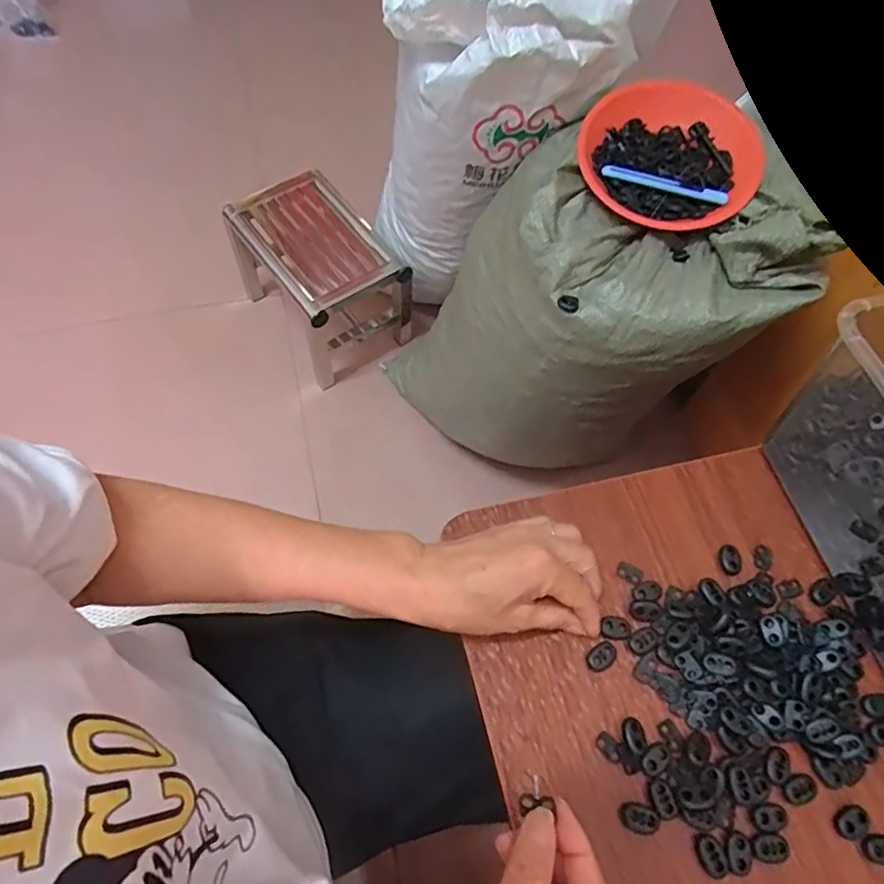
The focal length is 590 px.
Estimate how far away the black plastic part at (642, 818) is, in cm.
35.4
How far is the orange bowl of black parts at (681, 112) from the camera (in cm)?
66.0
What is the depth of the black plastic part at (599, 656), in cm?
39.7
